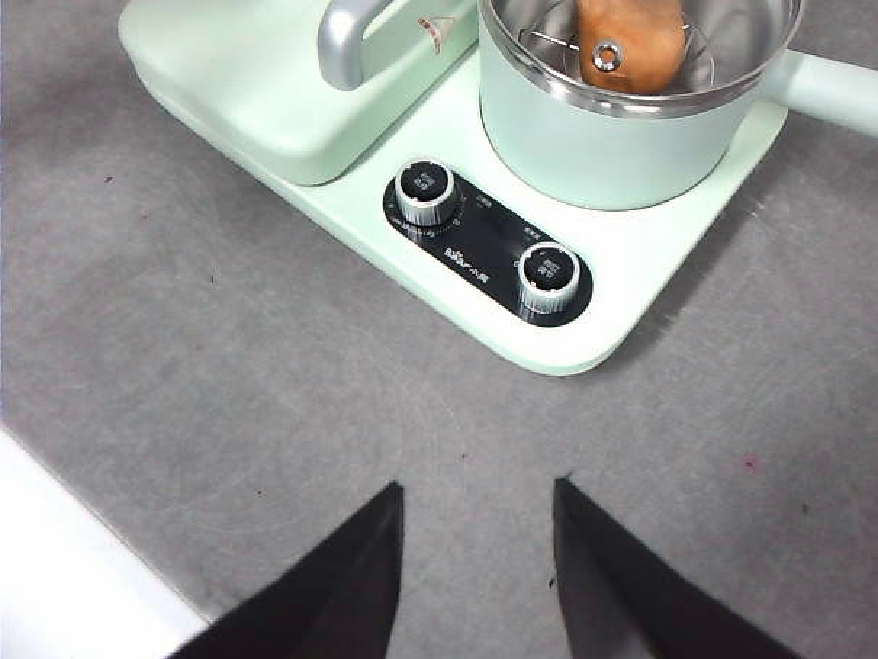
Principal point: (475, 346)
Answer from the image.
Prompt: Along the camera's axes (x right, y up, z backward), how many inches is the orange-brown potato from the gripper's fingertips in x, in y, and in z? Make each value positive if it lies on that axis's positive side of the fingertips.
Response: 3.2, 7.2, -7.5

